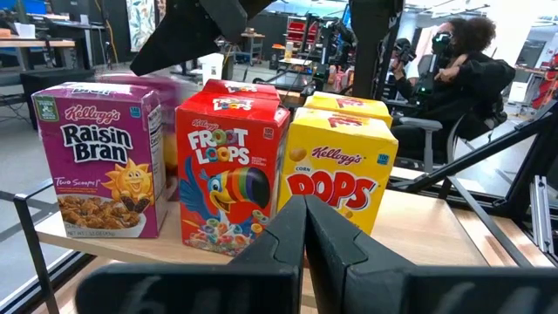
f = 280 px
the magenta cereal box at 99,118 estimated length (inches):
5
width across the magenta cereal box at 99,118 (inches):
3
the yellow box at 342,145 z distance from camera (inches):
7
